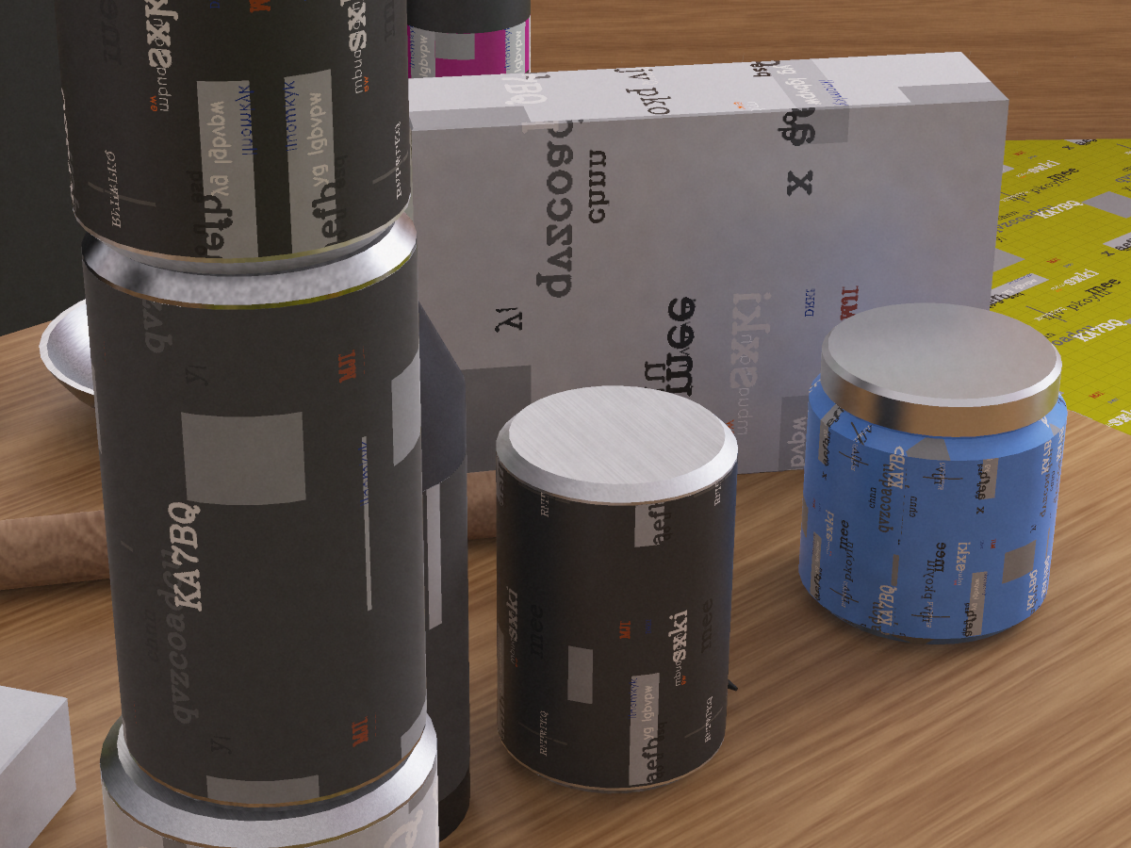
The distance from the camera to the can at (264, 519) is 18.9 inches.
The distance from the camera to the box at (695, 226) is 35.8 inches.
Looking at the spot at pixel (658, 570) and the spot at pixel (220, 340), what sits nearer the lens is the spot at pixel (220, 340).
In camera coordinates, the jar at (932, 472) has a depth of 32.0 inches.
